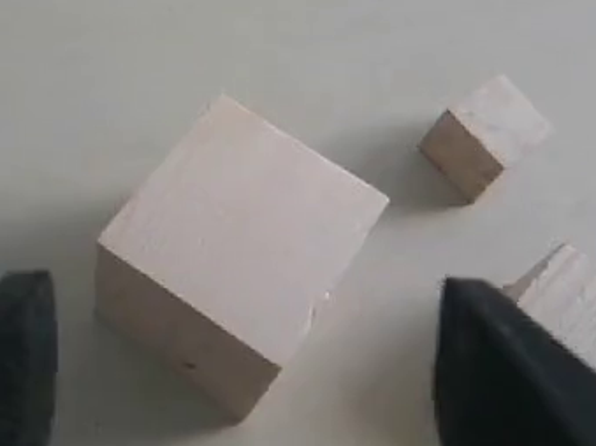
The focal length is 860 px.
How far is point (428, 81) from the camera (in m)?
0.465
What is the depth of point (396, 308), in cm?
39.1
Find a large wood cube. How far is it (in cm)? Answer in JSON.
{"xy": [236, 253], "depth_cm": 30.6}
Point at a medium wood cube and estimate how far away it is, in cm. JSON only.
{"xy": [584, 304], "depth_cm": 34.3}
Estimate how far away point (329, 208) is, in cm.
32.3
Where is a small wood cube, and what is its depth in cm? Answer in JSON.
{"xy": [484, 134], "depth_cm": 40.2}
